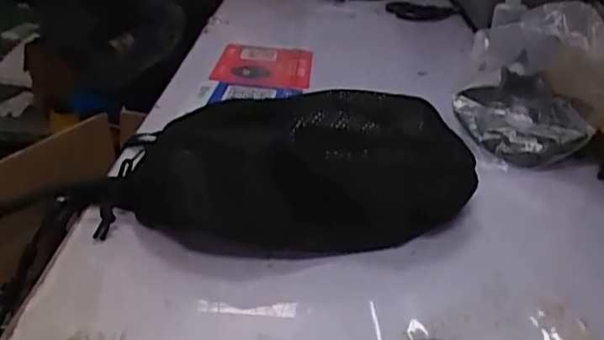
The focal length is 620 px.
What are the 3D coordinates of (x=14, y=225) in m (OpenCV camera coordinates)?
(-0.428, 0.082, 0.924)

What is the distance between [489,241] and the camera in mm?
462

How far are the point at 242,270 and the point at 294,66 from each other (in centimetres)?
42.3

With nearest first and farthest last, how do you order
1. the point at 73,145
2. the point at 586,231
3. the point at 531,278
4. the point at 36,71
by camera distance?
the point at 531,278 → the point at 586,231 → the point at 73,145 → the point at 36,71

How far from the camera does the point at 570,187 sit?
0.558 meters

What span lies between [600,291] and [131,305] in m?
0.308

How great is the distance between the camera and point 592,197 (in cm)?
53.9

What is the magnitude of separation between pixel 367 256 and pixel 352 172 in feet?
0.210

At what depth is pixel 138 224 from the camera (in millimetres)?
450

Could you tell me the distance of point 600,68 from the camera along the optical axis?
22.17 inches

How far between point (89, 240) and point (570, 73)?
46.0 centimetres

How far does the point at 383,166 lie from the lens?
18.69 inches

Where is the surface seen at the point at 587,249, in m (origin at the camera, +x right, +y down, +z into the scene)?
(0.212, 0.059, 0.461)

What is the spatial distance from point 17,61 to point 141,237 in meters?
2.161

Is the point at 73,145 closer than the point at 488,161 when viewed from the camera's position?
No

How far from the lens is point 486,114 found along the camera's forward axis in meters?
0.615

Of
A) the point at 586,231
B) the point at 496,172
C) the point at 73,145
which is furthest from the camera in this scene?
the point at 73,145

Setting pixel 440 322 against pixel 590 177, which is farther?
pixel 590 177

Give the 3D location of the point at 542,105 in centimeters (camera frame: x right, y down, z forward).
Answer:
(23.3, -6.3, 60.3)

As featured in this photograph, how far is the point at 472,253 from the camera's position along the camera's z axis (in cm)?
44.0

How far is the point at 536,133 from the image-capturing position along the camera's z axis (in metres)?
0.591

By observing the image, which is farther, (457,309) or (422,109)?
(422,109)

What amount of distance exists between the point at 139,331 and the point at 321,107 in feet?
0.778
